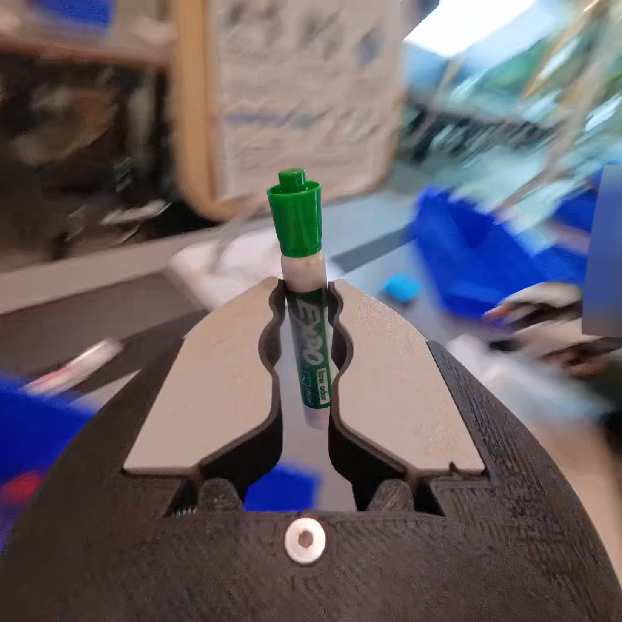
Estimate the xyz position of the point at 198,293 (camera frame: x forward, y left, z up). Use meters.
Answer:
(0.462, 0.153, 0.026)

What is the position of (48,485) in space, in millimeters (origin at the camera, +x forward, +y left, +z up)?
(60, 46, -30)

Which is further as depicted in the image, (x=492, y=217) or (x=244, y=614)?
(x=492, y=217)

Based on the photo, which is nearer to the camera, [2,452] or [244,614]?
[244,614]

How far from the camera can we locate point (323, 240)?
67.5 centimetres

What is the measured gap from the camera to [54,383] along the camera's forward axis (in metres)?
0.32

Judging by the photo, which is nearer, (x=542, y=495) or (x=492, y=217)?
(x=542, y=495)

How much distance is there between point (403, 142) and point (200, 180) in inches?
200.41

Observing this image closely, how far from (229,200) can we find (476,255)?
688 millimetres

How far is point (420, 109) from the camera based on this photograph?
3.24 m

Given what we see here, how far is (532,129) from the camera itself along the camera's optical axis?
16.073 ft

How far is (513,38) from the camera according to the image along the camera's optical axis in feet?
2.01

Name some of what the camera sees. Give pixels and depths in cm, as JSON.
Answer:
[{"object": "green marker", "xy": [303, 295], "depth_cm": 13.2}]

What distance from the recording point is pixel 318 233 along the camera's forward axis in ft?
0.40

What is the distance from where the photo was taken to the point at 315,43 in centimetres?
34.2

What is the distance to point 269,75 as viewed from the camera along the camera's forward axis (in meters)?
0.32

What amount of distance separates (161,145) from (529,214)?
1.82 m

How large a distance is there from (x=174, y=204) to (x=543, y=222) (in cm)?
176.2
